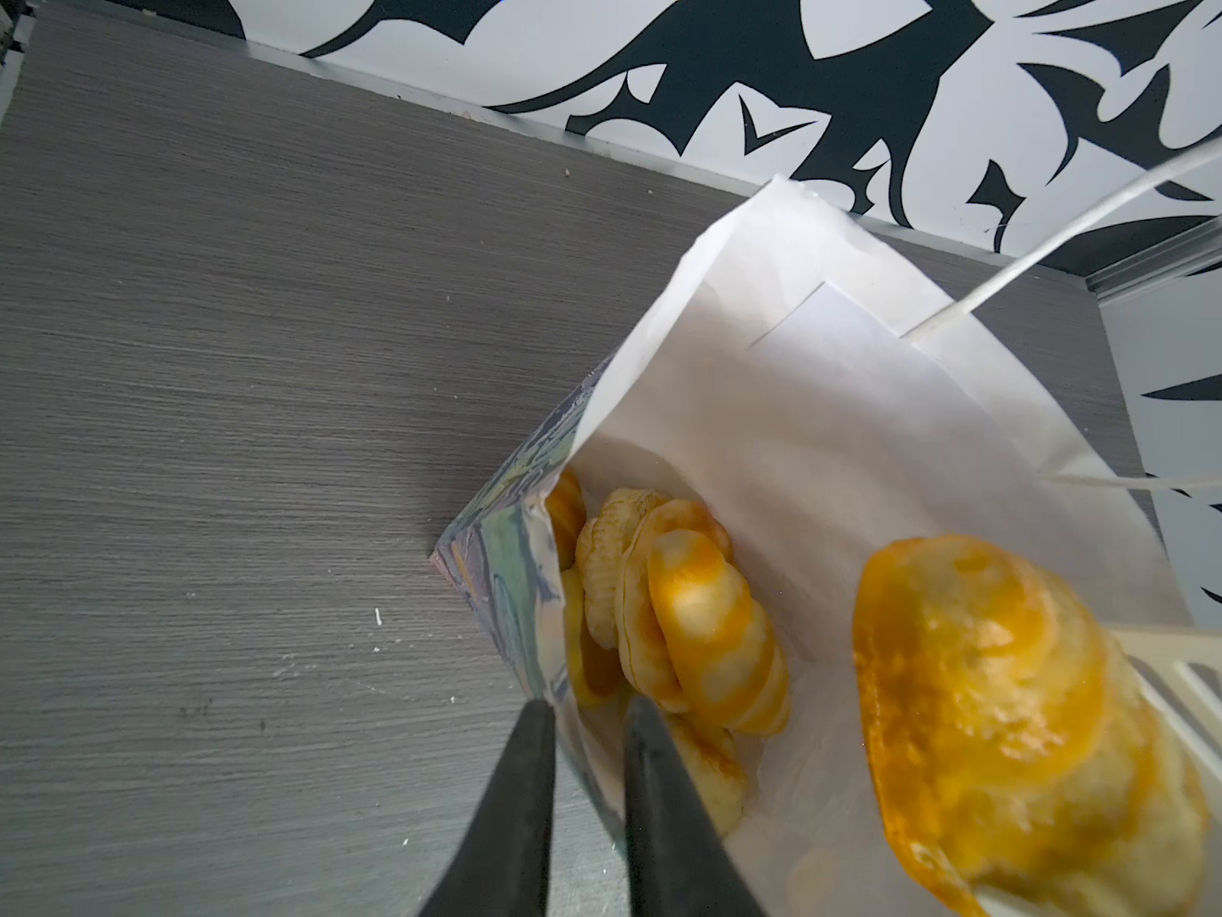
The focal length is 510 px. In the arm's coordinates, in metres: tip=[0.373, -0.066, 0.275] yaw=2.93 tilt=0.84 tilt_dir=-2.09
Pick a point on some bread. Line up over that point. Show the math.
Bread: at (721, 641)
Going straight down, the gripper lands at: (561, 727)
Error right in the image ≈ 0.095 m
Error up in the image ≈ 0.012 m
Image right, in the arm's axes = (cos(yaw), sin(yaw)) = (cos(2.93), sin(2.93)) = (-0.978, 0.210)
Image up, in the arm's axes = (-sin(yaw), cos(yaw)) = (-0.210, -0.978)
Move = error right × image right + error up × image up = 0.095 × (-0.978, 0.210) + 0.012 × (-0.210, -0.978) = (-0.095, 0.008) m
New position = tip + move = (0.373, -0.066) + (-0.095, 0.008) = (0.278, -0.058) m
Distance to move = √((-0.095)² + 0.008²) = 0.095 m
Lined up before the move (within 0.02 m)? 0.095 ≥ 0.02, so no
